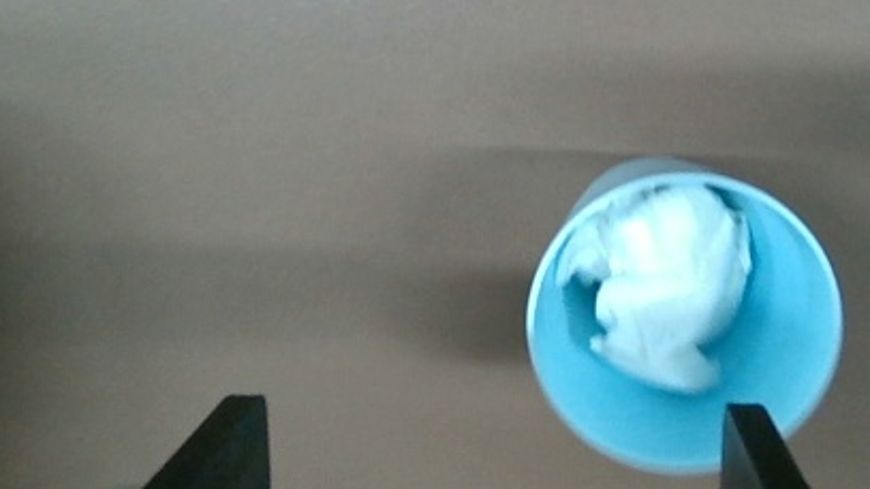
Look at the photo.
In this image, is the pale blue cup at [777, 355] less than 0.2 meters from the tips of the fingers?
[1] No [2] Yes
[2]
